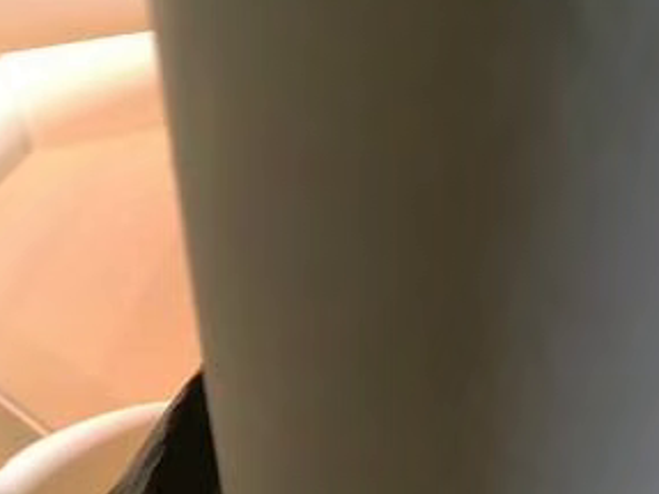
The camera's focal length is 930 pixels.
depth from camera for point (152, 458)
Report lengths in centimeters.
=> 6.7 cm
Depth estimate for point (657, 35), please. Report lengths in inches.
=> 1.7 in
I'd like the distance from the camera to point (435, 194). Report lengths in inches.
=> 1.9 in
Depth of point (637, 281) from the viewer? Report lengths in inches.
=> 1.9 in
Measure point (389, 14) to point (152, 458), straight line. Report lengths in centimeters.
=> 3.7 cm
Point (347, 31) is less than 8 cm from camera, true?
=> yep
